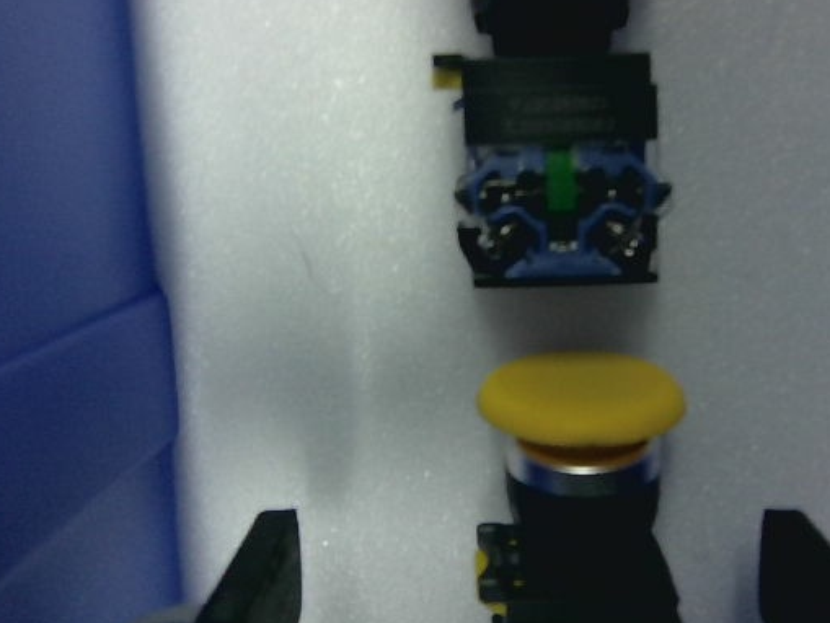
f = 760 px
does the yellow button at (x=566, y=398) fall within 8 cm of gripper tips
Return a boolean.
true

